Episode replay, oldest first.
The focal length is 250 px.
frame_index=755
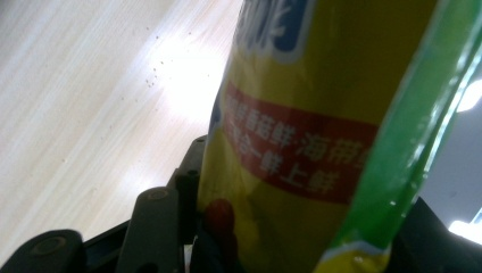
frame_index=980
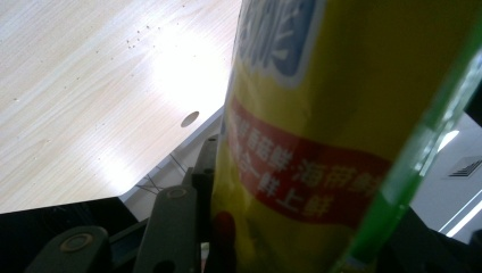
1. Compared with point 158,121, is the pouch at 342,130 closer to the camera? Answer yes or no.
Yes
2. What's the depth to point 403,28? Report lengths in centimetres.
4.0
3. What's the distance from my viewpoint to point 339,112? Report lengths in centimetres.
4.5
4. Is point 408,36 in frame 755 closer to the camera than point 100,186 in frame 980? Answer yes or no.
Yes
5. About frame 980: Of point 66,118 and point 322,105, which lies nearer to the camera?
point 322,105
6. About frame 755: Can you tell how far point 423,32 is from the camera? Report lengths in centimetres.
4.2
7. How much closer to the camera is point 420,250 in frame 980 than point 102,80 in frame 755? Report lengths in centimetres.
15.6
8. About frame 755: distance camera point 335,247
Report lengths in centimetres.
5.7
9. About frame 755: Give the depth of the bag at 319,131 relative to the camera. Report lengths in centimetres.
4.9
